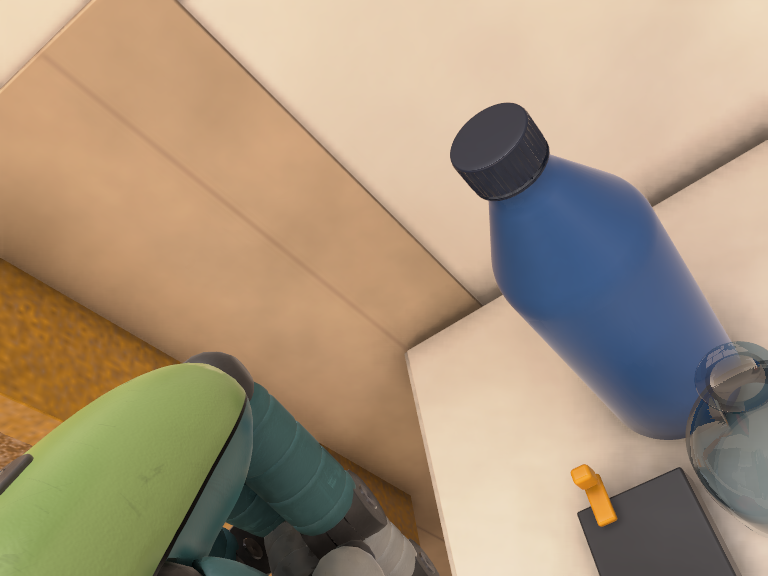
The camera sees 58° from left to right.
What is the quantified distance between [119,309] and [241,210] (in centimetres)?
16.2

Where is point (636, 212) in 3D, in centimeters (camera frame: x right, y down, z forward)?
(14.0, -4.2, 38.7)

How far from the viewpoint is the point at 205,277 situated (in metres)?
0.632

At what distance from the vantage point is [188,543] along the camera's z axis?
0.098m

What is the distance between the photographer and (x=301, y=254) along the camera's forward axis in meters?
0.630

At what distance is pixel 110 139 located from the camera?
52.3cm

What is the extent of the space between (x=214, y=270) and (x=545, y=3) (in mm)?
352

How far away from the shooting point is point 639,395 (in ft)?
1.520

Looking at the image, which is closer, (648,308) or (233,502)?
(233,502)

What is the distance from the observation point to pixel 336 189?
58.5cm

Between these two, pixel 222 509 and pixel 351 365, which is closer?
pixel 222 509

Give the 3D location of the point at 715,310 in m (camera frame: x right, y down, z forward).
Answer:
(0.260, 0.018, 0.547)

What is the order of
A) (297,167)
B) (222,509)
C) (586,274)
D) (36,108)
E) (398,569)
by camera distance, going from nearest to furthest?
(222,509) → (398,569) → (586,274) → (36,108) → (297,167)

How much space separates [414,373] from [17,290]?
36.8 centimetres

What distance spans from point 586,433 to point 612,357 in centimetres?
15.1

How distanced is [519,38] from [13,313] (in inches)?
17.86

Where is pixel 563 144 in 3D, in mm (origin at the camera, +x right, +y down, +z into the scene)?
(153, -122, 593)

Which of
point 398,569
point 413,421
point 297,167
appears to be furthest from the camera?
point 413,421

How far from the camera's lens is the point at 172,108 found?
0.513m

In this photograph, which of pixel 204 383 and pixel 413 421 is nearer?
pixel 204 383

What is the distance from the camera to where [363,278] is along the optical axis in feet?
2.171

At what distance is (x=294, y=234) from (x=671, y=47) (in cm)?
34.1

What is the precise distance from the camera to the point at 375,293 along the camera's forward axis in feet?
2.225
